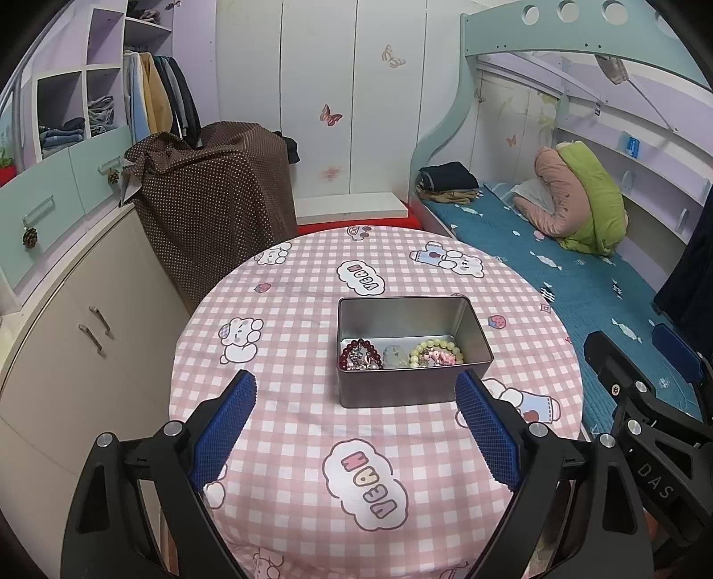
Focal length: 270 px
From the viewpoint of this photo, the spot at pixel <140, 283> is 74 cm away.
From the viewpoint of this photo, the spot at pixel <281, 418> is 26 cm away.
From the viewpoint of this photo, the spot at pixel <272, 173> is 95 cm away.
